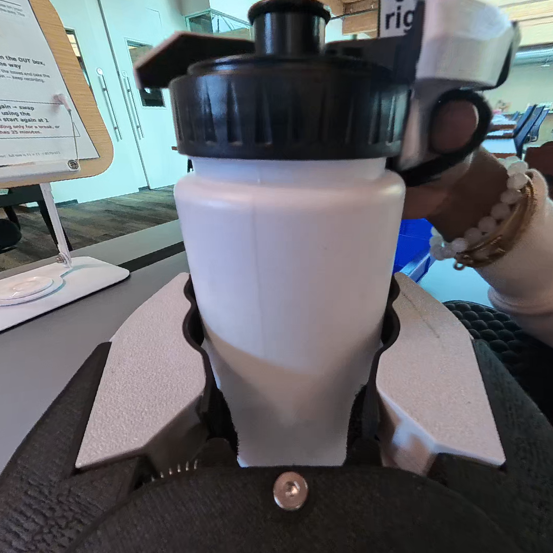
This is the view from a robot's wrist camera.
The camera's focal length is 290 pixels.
straight-line distance the surface at (267, 397) to the surface at (539, 201):
0.196 meters.
nearest to cam (the surface at (342, 219)|the surface at (267, 397)):
The surface at (342, 219).
depth reading for the surface at (37, 108):
0.392 meters.
est. distance the surface at (342, 219) to the surface at (478, 408):
0.054 meters.
the surface at (389, 296) distance to camera:
0.114 meters.
